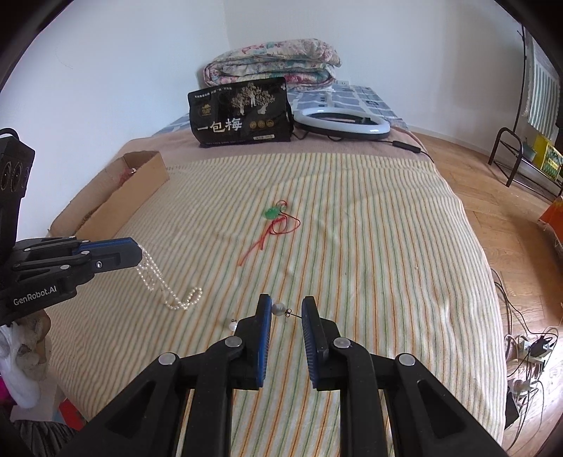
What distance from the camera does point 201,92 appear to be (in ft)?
1.253

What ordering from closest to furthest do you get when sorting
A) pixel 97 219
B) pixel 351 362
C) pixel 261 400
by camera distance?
pixel 351 362 < pixel 261 400 < pixel 97 219

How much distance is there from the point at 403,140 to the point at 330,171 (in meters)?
0.279

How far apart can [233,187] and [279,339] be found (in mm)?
241

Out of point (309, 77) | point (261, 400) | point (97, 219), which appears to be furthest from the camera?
point (309, 77)

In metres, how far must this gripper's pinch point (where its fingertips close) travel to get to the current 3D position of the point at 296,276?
0.089

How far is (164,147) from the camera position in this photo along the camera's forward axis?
52.6 centimetres

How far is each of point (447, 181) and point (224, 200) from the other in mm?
1167

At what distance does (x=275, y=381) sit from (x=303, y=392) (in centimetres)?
2.5

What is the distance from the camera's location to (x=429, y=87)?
39.66 inches

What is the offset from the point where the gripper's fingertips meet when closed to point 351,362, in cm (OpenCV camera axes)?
(2.3, 0.6, -6.3)

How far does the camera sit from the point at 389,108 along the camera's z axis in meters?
0.729

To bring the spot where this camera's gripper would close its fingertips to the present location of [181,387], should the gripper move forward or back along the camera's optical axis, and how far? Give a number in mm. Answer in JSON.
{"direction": "back", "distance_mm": 69}

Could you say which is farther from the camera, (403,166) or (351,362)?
(403,166)

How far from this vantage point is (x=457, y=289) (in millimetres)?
182

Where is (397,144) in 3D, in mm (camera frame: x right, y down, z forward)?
(259, -226, 404)

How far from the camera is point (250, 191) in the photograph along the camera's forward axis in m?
0.314

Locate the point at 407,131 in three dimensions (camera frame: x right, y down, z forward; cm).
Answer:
(35.5, -32.2, 48.3)

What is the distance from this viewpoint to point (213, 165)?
390 mm

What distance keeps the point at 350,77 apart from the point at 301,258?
5.249 ft

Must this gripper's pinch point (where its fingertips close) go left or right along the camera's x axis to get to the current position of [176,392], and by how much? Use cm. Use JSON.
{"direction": "left", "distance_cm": 3.8}

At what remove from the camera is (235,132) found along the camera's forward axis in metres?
0.435

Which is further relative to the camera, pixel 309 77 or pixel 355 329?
pixel 309 77

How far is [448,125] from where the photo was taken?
117.0 centimetres

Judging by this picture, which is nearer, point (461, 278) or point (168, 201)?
point (461, 278)

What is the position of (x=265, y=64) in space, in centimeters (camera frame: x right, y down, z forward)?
(-9.5, -95.7, 85.8)

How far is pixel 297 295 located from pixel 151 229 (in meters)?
0.238
